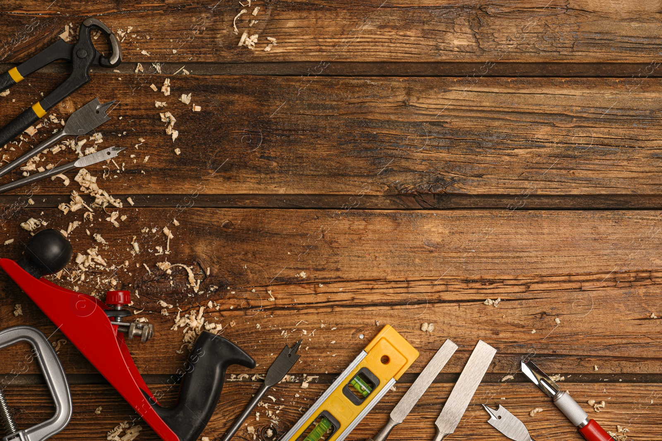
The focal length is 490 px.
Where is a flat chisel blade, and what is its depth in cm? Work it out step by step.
Pixel: (423, 381)
Edges: (393, 420), (453, 342)
Apparent size = √((453 - 393)² + (420 - 342)²) = 98 px
Actual size ≈ 10.0 cm
Depth = focal length × actual size / apparent size = 490 × 10.0 / 98 = 50.0 cm
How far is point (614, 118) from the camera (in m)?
0.528
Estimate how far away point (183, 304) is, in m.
0.503
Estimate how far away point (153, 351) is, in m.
0.496
